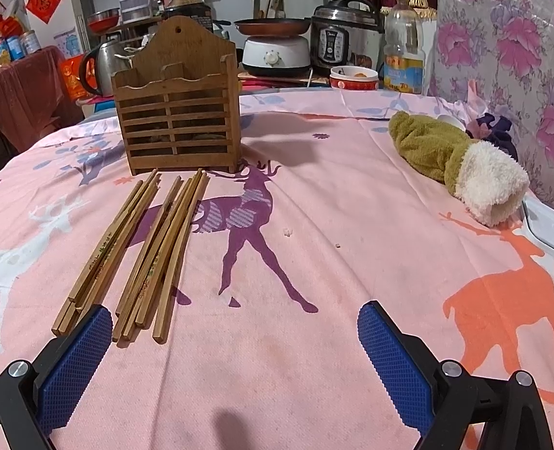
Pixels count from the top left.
Question: How far is the surface at (372, 430) from where the picture was taken? I need it in cm. Number only.
Answer: 12.2

Question: Estimate the real-world distance between the surface at (361, 410) and the surface at (372, 430). I need it in cm. Number only.
Answer: 1.4

Question: Is the surface at (223, 17) nearer to the camera than the surface at (107, 434), or the other way round?
Answer: surface at (107, 434)

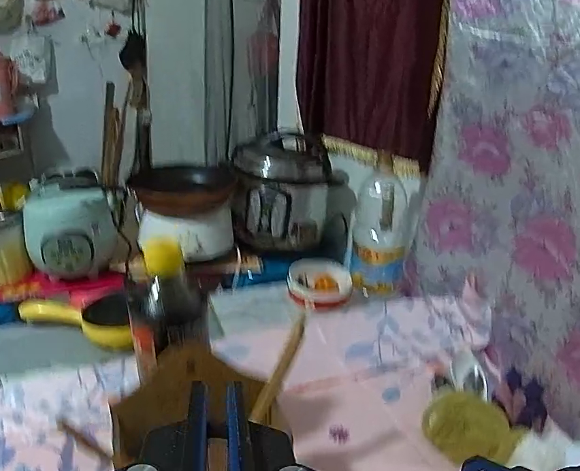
Question: How far is the surface at (239, 169) from where the picture was taken? I need it in cm. Number only.
Answer: 100.3

Question: Estimate the real-world distance between the surface at (239, 169) and the surface at (397, 425). I need it in cm. Number only.
Answer: 70.1

Question: Is the surface at (262, 38) nearer to the camera than the surface at (287, 24), or the other way round?
Answer: surface at (287, 24)

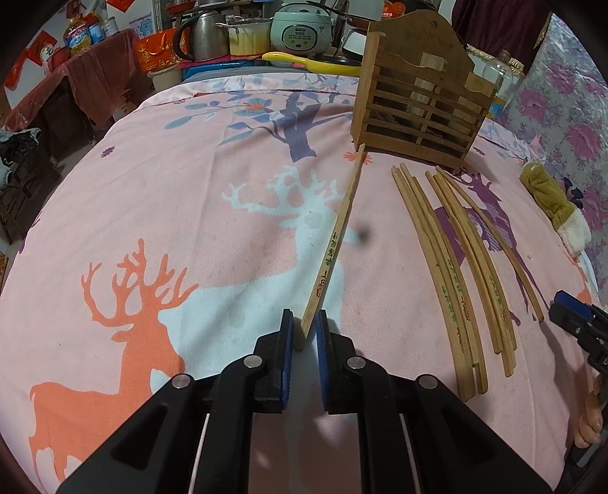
Question: How far is the surface at (219, 128) from where the picture was taken? I need it in cm. Number only.
Answer: 23.3

Question: Estimate the real-world distance between the surface at (434, 146) and the surface at (220, 76). I need it in cm. Number only.
Answer: 55.9

Question: Is the surface at (220, 76) nearer to the camera than the surface at (355, 299), or the other way round?
Answer: surface at (355, 299)

